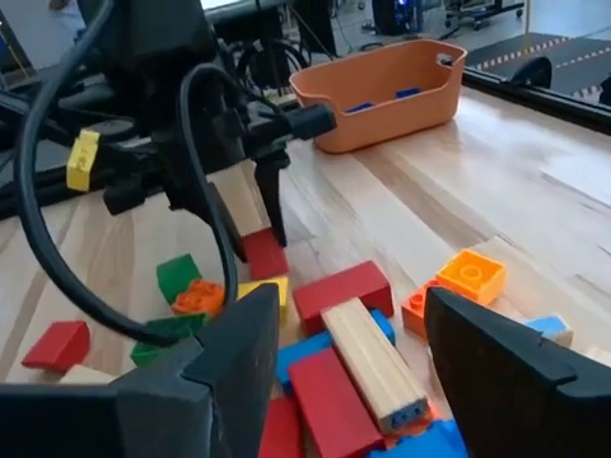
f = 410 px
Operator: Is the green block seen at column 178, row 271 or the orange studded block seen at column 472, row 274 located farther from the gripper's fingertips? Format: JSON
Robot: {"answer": "green block"}
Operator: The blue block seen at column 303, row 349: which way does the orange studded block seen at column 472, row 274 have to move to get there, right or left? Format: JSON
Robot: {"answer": "left"}
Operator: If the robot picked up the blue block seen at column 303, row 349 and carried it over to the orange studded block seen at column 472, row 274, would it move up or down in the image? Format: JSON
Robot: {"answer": "up"}
